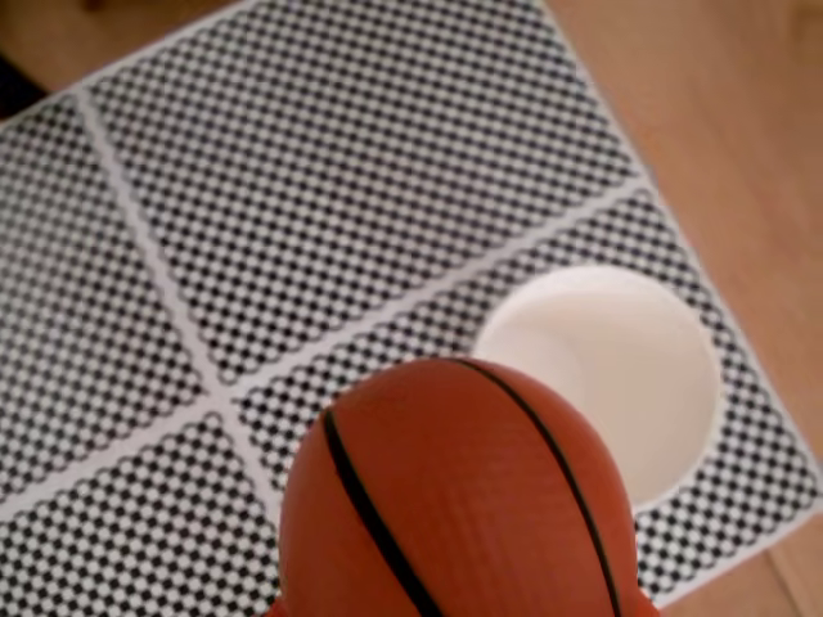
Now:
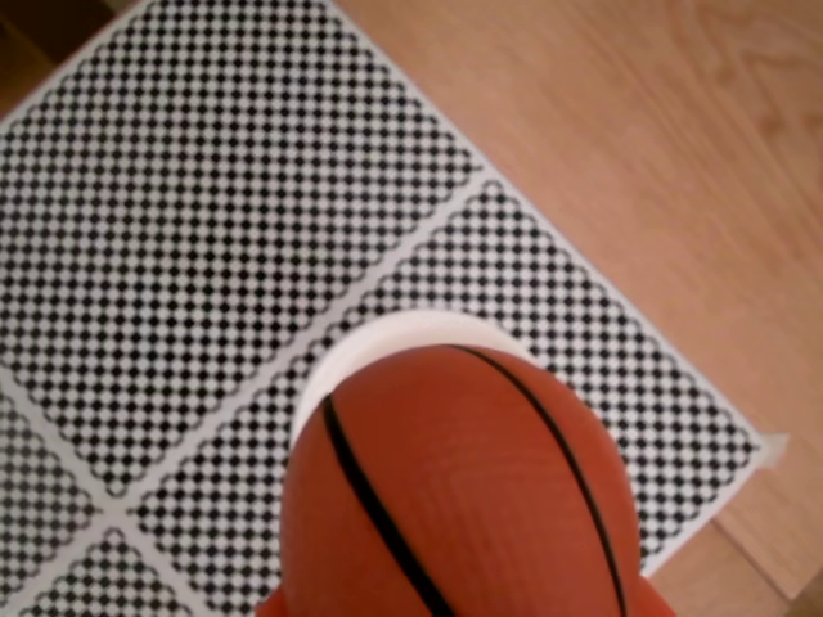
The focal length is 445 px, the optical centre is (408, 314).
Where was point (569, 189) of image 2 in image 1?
[711, 213]
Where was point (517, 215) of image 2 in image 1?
[659, 226]
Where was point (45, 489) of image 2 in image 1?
[160, 360]
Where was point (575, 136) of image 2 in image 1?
[728, 167]
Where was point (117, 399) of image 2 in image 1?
[250, 296]
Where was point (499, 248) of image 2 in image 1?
[635, 251]
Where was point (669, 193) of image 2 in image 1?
[799, 242]
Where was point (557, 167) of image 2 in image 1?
[705, 190]
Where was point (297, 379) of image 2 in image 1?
[417, 322]
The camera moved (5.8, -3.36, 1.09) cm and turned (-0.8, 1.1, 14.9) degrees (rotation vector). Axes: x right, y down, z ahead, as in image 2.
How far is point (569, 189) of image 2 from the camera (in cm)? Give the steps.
In image 1: (711, 213)
Lens distortion: small
Without the rotation = (711, 213) rotated by (0.8, -1.1, -14.9) degrees = (664, 135)
Disparity in x = 664 - 569 = 95 px
Pixels from centre = 664 - 408 = 256 px
Depth = (focal length · move right - pixels from centre · move ahead) / disparity = (445 · 5.8 - 256 · 1.09) / 95 = (2581 - 279.04) / 95 = 2301.96 / 95 = 24.2 cm
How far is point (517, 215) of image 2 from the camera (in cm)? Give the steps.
In image 1: (659, 226)
Lens distortion: small
Without the rotation = (659, 226) rotated by (0.8, -1.1, -14.9) degrees = (617, 160)
Disparity in x = 617 - 517 = 100 px
Pixels from centre = 617 - 408 = 209 px
Depth = (focal length · move right - pixels from centre · move ahead) / disparity = (445 · 5.8 - 209 · 1.09) / 100 = (2581 - 227.81) / 100 = 2353.19 / 100 = 23.5 cm
